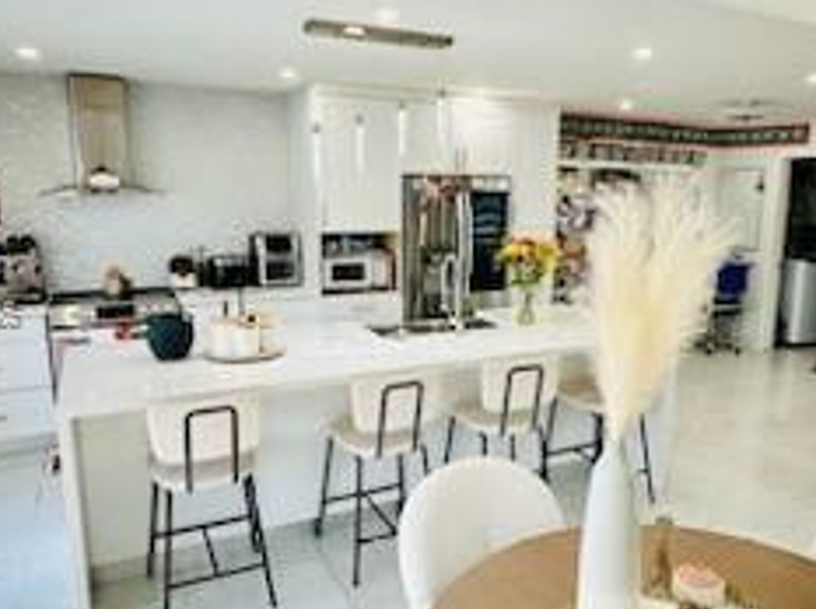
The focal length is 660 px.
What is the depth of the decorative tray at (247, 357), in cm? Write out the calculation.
Opposite edges: (202, 356), (283, 354)
Actual size: about 35.0 cm
Size in pixels = sqrt((283 - 202)^2 + (356 - 354)^2) = 81 px
Distance from the camera = focal length * actual size / size in pixels = 660 * 35.0 / 81 = 285.2 cm
